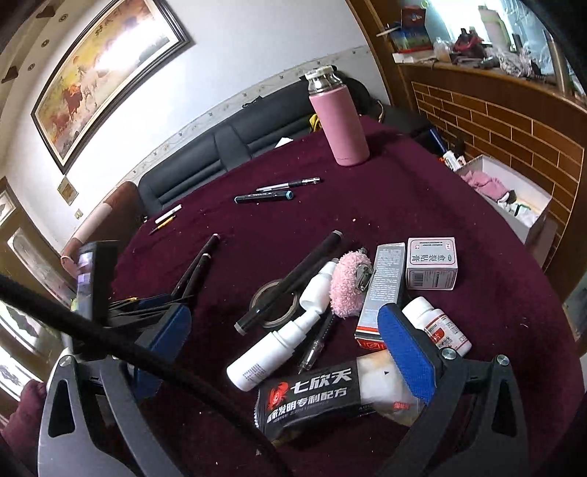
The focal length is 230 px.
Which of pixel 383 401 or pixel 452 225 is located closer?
pixel 383 401

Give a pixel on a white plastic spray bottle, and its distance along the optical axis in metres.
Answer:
(271,348), 0.177 metres

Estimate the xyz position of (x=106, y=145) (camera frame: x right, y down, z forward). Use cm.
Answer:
(-153.7, -84.5, 140.8)

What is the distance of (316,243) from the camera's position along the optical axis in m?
0.281

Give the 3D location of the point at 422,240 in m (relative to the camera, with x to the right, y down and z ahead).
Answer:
(0.123, -0.001, 0.171)

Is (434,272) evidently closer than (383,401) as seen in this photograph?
No

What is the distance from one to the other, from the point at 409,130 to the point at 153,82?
1.717 metres

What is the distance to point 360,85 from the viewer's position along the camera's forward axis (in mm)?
1147

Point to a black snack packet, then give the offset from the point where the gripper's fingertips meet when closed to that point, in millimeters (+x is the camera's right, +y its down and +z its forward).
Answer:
(312, 400), offset (18, 63, -13)

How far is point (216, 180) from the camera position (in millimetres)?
666

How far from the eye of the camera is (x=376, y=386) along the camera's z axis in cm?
10.8

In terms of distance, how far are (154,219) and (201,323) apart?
607mm

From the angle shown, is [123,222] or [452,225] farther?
[123,222]

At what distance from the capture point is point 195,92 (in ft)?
4.233

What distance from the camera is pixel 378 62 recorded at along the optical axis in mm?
1003

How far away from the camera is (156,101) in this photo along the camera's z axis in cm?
127.8

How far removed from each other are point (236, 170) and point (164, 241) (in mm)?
288

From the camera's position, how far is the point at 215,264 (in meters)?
0.349

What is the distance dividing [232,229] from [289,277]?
21.1 centimetres
